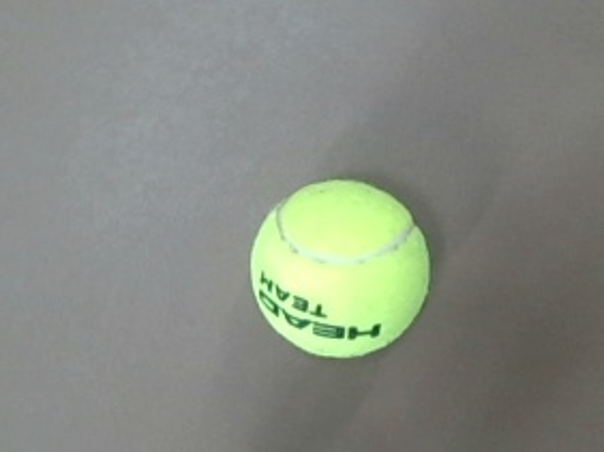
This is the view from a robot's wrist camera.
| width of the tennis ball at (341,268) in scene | 6.4 cm |
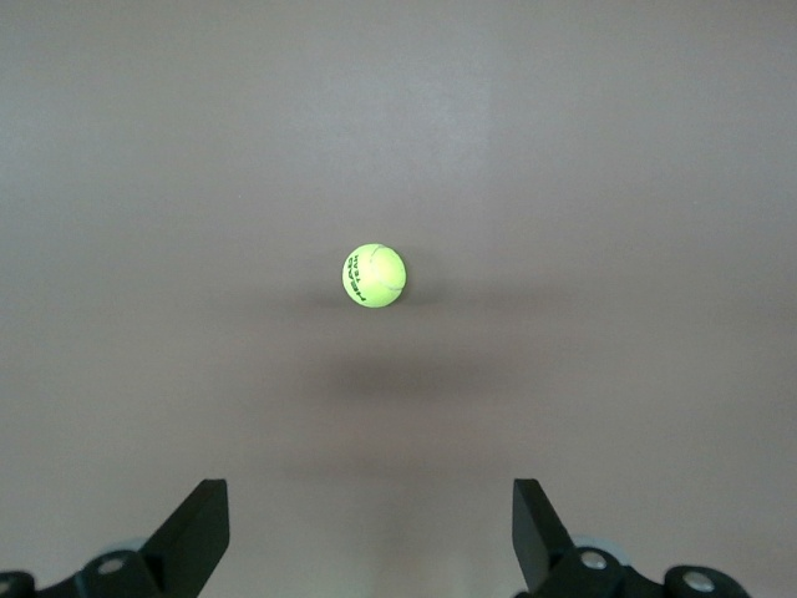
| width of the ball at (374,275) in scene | 6.6 cm |
